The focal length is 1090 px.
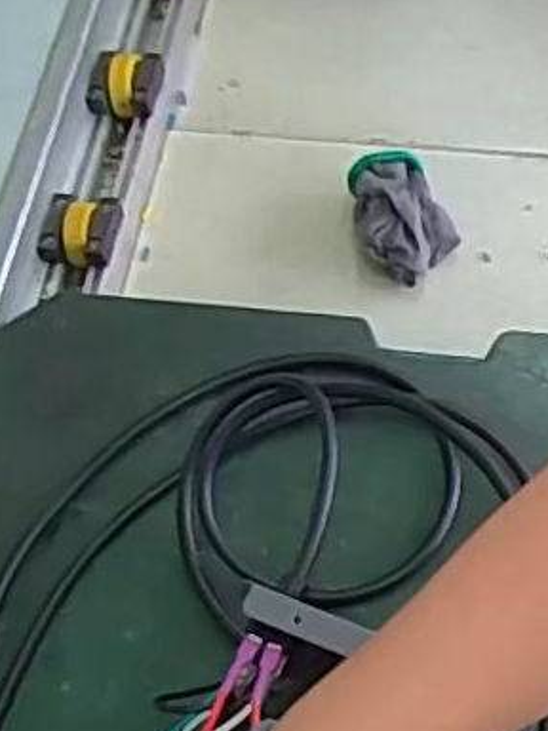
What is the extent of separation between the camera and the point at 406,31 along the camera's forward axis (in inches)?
37.20

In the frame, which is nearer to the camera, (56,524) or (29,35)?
(56,524)

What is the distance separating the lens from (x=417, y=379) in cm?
69.1

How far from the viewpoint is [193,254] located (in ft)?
2.866

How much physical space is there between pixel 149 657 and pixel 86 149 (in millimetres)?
446

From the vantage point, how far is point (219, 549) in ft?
2.087

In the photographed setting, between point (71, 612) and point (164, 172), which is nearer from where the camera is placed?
point (71, 612)

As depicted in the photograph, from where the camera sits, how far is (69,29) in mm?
933

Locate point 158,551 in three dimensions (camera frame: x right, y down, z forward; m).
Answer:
(-0.069, 0.112, 0.653)

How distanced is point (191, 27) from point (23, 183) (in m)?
0.235

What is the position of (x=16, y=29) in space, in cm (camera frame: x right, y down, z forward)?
(-20.4, -26.4, 93.5)

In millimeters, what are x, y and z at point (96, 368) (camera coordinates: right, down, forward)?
(-115, 4, 726)

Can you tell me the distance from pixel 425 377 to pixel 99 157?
1.185ft

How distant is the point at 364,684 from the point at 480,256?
54.7 cm

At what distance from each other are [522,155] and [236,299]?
0.259 metres

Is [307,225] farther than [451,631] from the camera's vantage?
Yes

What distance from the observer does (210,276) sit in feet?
2.839

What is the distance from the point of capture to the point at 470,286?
833mm

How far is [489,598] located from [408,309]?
20.02 inches

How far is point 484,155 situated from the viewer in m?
0.894

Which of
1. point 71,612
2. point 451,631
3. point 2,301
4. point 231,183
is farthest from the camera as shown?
point 231,183

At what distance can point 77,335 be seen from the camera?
744 mm

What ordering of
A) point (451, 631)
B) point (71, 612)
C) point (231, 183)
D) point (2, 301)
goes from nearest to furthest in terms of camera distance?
point (451, 631) → point (71, 612) → point (2, 301) → point (231, 183)
